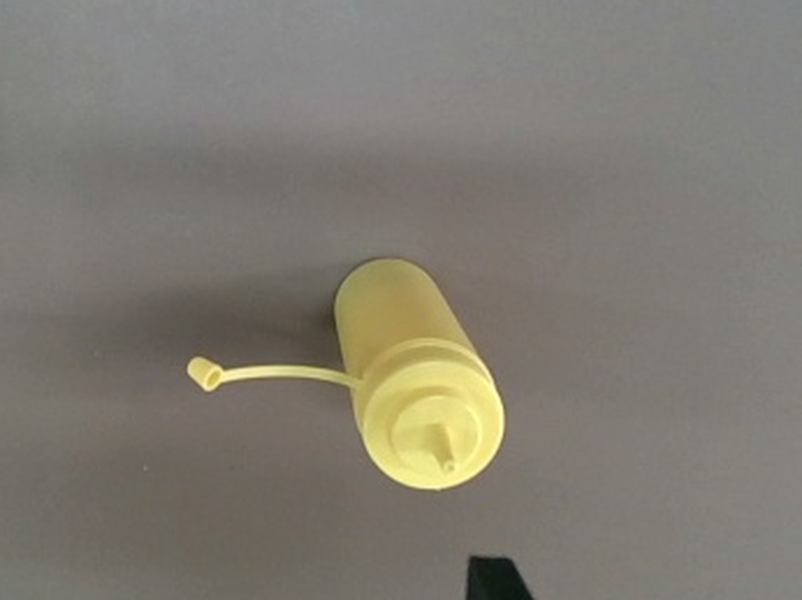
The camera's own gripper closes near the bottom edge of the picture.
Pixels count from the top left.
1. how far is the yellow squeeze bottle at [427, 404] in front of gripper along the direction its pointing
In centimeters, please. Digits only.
18.8
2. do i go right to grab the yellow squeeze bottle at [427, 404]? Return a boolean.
True
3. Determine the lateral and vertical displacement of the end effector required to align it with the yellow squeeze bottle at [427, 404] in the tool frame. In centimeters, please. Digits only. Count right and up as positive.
[7.5, -2.2]
